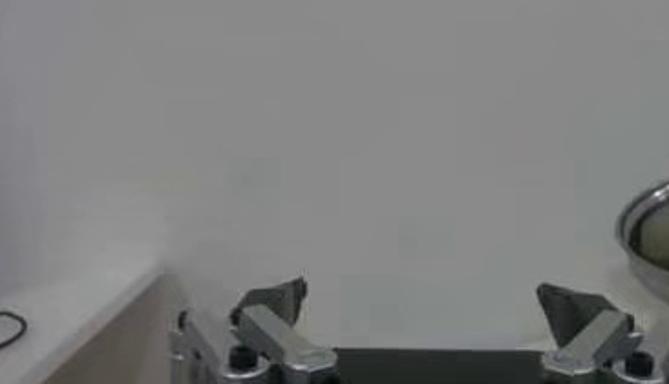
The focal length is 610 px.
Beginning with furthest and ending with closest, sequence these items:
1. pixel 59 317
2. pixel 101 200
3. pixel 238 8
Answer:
pixel 101 200, pixel 238 8, pixel 59 317

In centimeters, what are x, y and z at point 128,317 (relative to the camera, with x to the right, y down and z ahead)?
(-24.5, 15.0, 76.9)

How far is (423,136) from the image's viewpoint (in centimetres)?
68.2

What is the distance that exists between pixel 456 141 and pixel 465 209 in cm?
7.9

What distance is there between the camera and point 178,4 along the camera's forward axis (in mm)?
688

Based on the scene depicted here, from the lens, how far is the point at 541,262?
0.690 metres

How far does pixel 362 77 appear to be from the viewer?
2.224 feet

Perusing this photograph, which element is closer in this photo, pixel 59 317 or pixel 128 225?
pixel 59 317

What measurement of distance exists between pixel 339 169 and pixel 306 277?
0.444ft

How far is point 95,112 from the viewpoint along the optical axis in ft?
2.376

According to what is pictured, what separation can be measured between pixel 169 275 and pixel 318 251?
18.3 centimetres

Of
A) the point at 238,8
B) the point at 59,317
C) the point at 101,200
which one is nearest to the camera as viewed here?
the point at 59,317

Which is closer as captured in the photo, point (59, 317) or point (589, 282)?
point (59, 317)

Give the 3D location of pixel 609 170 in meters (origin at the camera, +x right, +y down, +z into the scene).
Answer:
(0.316, -0.024, 0.662)

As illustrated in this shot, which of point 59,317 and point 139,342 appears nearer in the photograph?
point 59,317

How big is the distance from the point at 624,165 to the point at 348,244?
33.2 cm

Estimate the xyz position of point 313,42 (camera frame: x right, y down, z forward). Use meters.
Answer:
(-0.022, -0.168, 0.677)

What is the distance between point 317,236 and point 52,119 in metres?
0.337

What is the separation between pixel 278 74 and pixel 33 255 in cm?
37.0

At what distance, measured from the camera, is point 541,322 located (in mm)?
700

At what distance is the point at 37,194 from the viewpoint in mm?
753

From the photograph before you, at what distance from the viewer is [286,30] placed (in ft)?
2.225

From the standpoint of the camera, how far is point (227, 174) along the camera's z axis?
71.9cm
